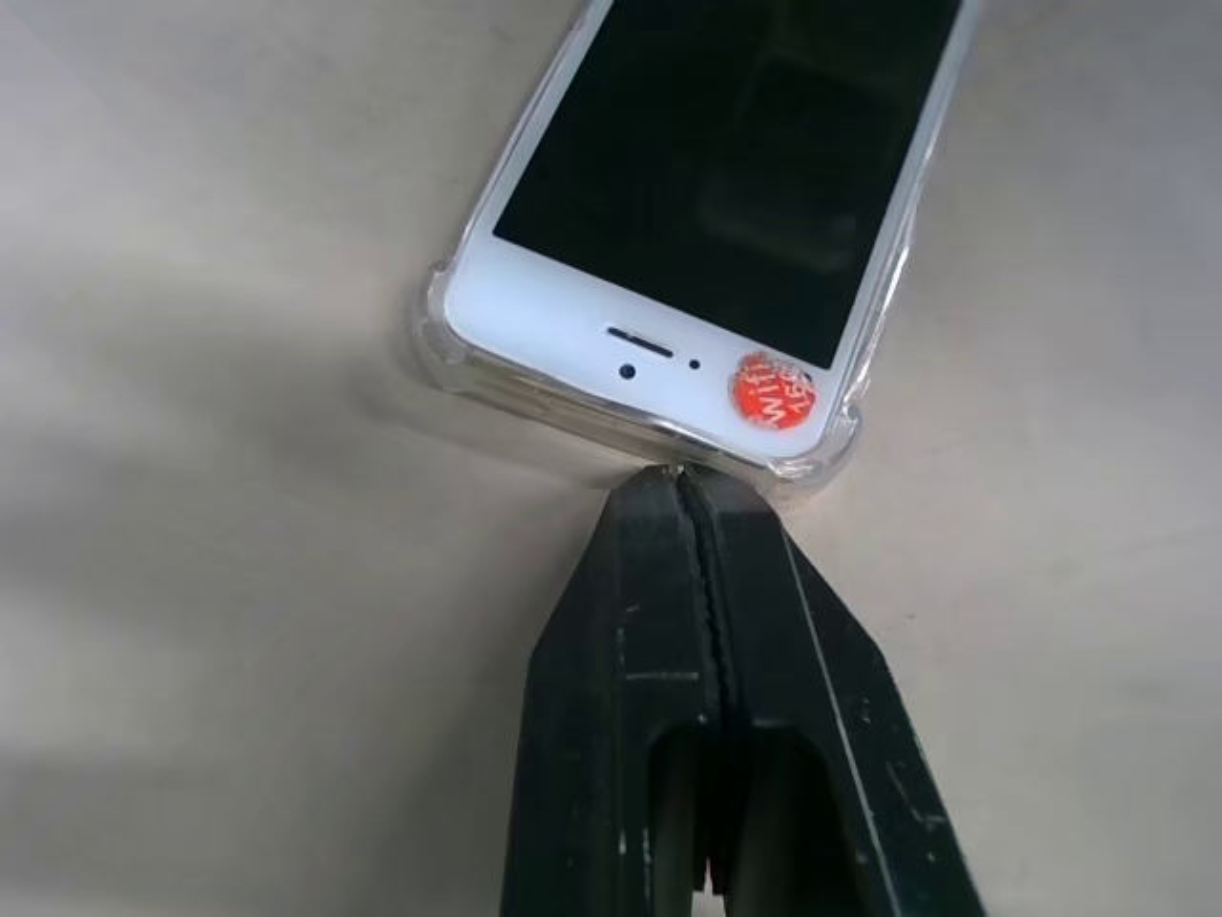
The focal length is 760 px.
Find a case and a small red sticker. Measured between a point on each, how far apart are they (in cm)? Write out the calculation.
Case: pixel (461, 367), depth ≈ 9.9 cm
Small red sticker: pixel (774, 392), depth ≈ 10.2 cm
Offset in the image plane ≈ 4.2 cm
Depth offset = 10.2 − 9.9 = 0.3 cm
Straight-line distance = √(offset in the image plane² + depth offset²) = √(4.2² + 0.3²) = 4.2 cm
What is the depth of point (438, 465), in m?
0.097
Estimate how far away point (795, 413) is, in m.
0.102
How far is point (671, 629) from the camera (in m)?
0.063
